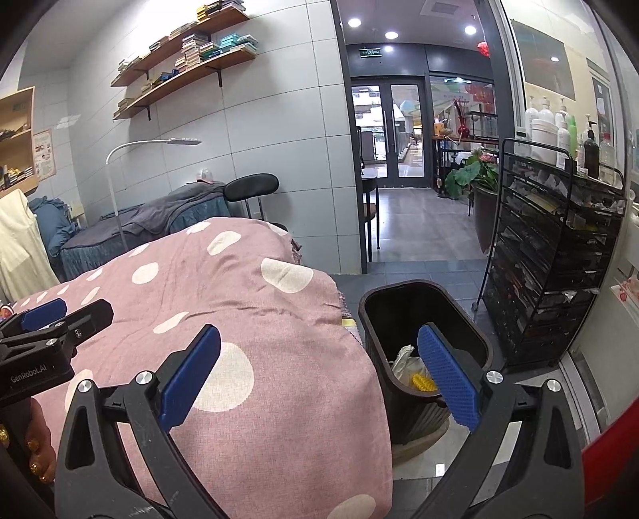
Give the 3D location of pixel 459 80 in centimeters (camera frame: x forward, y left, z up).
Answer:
(299.5, -245.1, 316.7)

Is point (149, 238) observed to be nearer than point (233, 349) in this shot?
No

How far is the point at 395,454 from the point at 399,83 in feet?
15.434

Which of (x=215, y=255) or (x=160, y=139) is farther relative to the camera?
(x=160, y=139)

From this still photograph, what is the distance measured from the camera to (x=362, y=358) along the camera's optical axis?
24.4cm

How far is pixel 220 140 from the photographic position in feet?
4.354

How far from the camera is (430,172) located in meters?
3.985

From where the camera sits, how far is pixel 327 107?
1148 mm

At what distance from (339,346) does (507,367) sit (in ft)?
3.166

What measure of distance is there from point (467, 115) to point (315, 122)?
147.72 inches

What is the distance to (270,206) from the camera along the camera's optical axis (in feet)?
4.884

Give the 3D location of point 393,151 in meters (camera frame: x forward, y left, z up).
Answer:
(3.977, -1.283, 1.916)

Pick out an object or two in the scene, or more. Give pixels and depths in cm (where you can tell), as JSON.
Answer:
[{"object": "dark trash bin", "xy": [391, 319], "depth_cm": 60.0}, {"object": "blanket", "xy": [240, 319], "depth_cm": 23.7}, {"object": "potted plant", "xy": [475, 176], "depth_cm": 159.7}, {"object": "black wire rack", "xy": [555, 256]}]

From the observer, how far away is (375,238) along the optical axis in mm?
2398

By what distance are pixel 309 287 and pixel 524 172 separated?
0.911 meters

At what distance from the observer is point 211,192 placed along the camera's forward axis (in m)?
1.210

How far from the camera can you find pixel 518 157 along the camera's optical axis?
65.1 cm

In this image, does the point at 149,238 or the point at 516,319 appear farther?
the point at 149,238
